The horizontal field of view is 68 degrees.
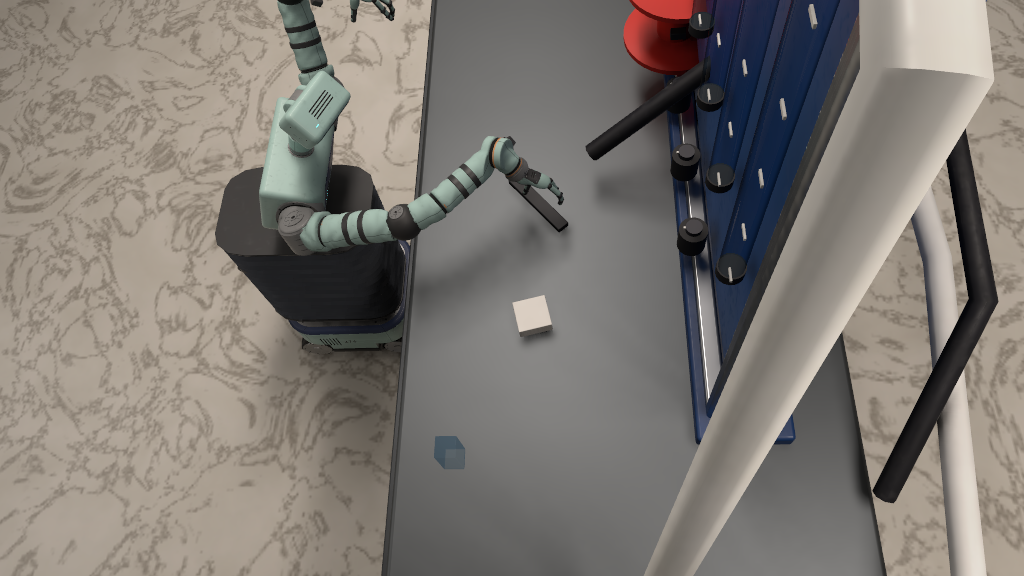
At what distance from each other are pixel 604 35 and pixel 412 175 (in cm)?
119.3

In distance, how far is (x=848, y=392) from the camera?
1789 mm

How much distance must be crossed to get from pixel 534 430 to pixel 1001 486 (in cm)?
167.9

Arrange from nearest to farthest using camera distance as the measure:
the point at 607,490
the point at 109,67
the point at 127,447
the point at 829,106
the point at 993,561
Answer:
1. the point at 829,106
2. the point at 607,490
3. the point at 993,561
4. the point at 127,447
5. the point at 109,67

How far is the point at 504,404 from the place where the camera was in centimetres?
187.3

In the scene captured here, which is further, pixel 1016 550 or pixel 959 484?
pixel 1016 550

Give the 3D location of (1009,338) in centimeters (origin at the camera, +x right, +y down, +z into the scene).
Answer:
(174.6, 17.7, 266.4)

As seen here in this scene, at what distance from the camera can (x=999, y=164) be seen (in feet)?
9.722

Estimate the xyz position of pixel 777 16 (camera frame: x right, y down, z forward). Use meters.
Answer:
(0.411, -0.421, 1.176)

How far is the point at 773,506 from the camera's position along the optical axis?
1.698 m

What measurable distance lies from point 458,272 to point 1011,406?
195.3 cm

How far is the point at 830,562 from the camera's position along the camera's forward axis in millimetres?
1636

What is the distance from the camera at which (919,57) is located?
0.380 metres

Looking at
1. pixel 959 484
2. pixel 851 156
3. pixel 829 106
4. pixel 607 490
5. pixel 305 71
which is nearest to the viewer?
pixel 851 156

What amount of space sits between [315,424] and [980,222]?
2218 mm

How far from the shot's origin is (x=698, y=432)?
5.713ft

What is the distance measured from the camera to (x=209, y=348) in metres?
3.009

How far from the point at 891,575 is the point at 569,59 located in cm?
189.8

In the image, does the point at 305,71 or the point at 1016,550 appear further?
the point at 1016,550

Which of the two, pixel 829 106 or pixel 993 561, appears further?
pixel 993 561

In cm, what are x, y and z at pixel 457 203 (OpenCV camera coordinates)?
(-13.4, -20.8, 186.6)

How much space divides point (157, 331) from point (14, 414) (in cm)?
61.7

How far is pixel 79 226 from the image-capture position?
3.347m
